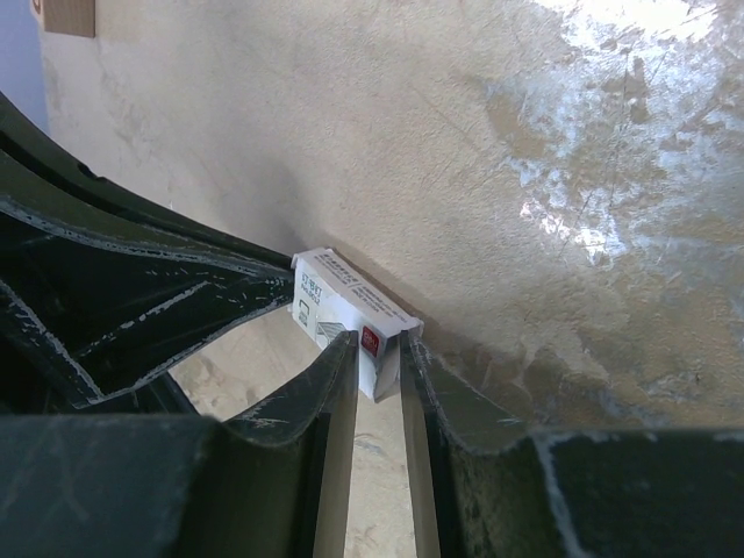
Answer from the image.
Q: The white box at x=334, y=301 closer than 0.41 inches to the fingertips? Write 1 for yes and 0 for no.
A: 0
